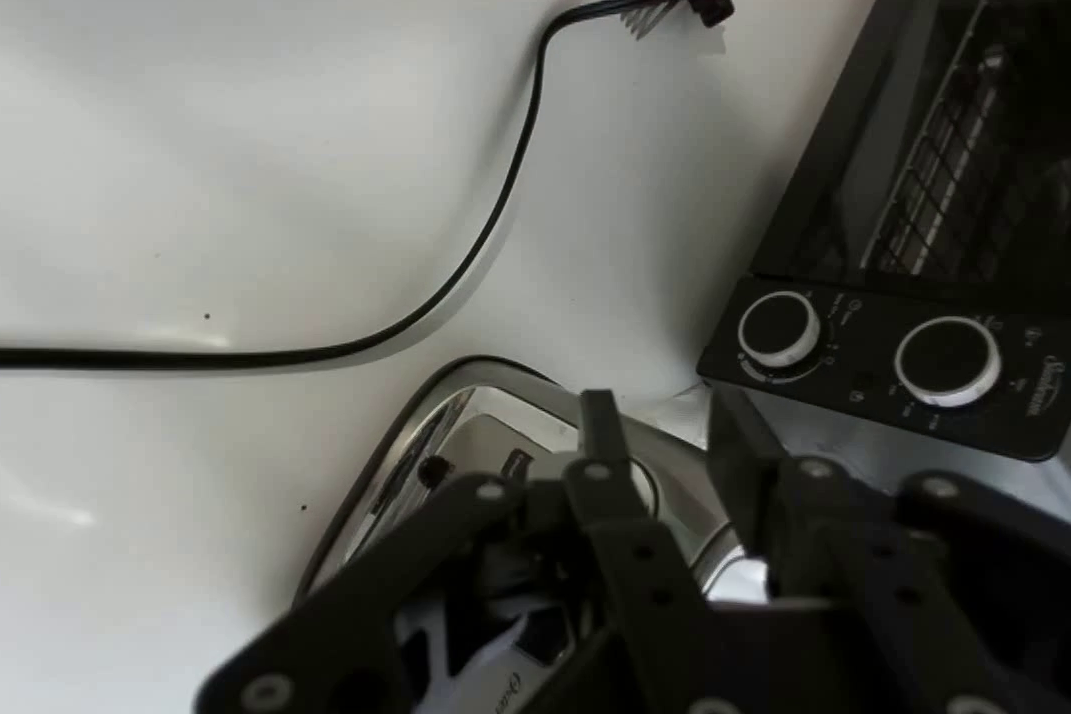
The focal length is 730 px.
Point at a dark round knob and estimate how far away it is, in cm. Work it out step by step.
Pixel: (949, 355)
Edges: (932, 319), (961, 405)
Span in pixels = √((961 - 932)² + (405 - 319)²) = 91 px
Physical span ≈ 4.4 cm
Depth = focal length · physical span / span in pixels = 730 · 4.4 / 91 = 35.3 cm
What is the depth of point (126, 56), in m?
0.270
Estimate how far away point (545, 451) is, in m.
0.262
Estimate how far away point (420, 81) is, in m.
0.335
